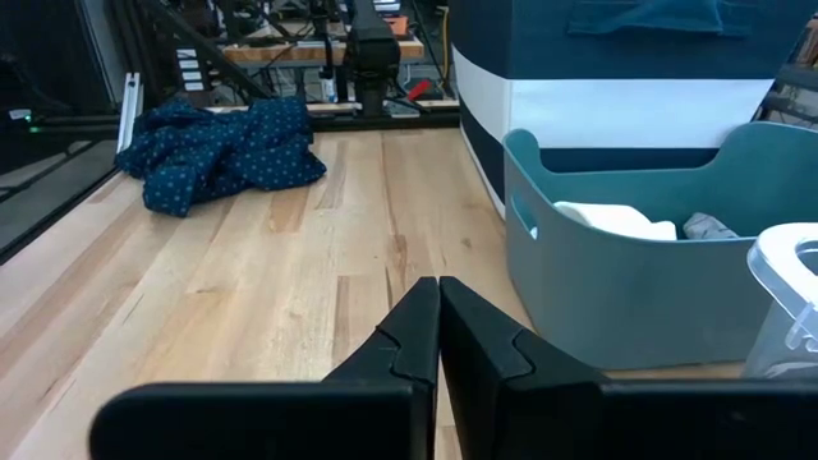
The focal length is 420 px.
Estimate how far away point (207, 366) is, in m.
0.291
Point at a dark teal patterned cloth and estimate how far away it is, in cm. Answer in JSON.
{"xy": [219, 146], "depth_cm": 48.2}
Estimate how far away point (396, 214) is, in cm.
47.1
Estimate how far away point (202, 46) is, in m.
0.645
